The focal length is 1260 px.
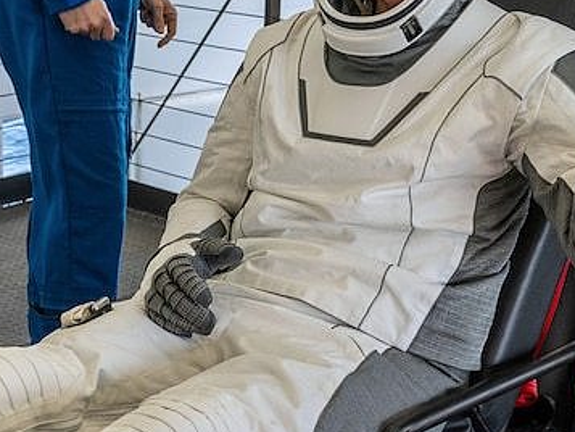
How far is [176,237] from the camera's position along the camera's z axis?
6.18 ft

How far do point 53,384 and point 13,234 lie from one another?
2.34 m

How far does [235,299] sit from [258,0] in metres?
6.02

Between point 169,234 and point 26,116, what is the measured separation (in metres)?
0.72

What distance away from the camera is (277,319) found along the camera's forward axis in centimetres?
168

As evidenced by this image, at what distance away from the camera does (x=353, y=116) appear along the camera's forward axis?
1.79 m

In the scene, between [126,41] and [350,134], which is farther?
[126,41]

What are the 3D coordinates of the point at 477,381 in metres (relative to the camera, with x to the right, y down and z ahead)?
(0.25, 0.22, 1.70)

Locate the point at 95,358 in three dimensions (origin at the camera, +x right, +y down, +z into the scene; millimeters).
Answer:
(-256, 191, 1672)

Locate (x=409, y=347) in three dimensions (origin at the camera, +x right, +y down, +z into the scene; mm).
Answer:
(156, 170, 1665)

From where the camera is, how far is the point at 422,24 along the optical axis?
176cm

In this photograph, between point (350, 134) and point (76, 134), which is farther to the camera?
point (76, 134)

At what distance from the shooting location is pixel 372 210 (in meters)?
1.73

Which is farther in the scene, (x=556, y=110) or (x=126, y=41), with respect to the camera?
(x=126, y=41)

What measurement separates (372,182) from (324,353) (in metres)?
0.27

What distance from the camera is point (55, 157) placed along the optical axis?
2431 millimetres

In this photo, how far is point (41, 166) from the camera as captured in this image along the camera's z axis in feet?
8.11

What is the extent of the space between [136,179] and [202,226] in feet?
8.40

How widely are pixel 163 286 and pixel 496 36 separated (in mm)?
570

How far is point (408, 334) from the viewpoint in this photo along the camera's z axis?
5.47 ft

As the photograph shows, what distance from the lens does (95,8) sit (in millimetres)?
2298
